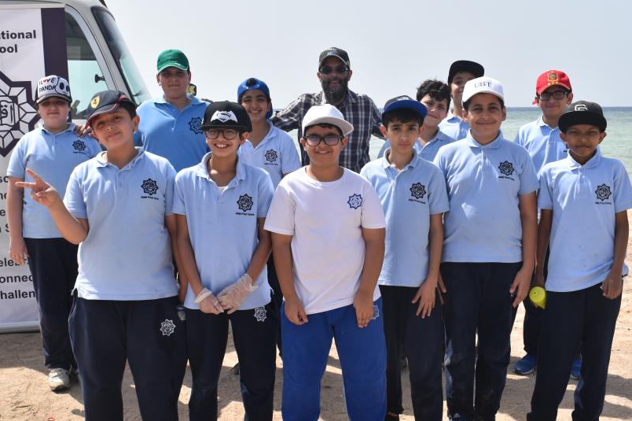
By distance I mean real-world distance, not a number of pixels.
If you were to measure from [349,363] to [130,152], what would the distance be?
1.55 meters

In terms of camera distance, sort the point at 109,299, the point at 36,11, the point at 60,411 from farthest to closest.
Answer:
the point at 36,11 > the point at 60,411 > the point at 109,299

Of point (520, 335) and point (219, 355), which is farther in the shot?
point (520, 335)

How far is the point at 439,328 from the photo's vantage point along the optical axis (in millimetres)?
3685

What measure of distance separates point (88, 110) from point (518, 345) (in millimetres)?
4005

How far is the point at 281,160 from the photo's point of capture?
4688 mm

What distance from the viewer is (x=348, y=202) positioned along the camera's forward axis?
11.0 ft

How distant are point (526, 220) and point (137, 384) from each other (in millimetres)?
2216

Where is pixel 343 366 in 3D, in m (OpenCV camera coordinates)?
(0.14, 0.81, 3.53)

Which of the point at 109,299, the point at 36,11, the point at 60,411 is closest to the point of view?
the point at 109,299

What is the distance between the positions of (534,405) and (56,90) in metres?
3.53

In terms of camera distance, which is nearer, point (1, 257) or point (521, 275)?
point (521, 275)

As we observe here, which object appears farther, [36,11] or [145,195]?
[36,11]

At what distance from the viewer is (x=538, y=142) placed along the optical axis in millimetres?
4960

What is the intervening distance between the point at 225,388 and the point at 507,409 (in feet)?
6.19

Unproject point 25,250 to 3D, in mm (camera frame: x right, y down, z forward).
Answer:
(-1967, 272, 4523)

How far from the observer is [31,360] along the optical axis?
5.20 m

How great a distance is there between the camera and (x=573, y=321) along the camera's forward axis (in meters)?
3.69

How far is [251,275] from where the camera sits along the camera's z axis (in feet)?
11.0

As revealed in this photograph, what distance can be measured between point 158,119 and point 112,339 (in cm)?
173

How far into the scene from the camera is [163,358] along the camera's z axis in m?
3.35

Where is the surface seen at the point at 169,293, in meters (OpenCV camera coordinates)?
(-0.73, 0.42, 3.36)

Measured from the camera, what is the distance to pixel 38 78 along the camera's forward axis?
5.40m
